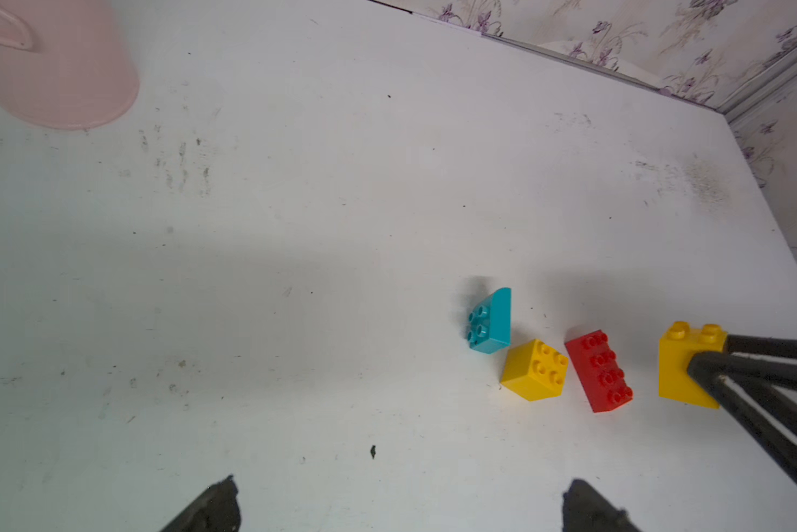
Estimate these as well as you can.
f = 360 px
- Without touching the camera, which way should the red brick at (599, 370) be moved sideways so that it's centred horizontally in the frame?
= left
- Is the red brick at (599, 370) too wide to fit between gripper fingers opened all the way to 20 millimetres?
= yes
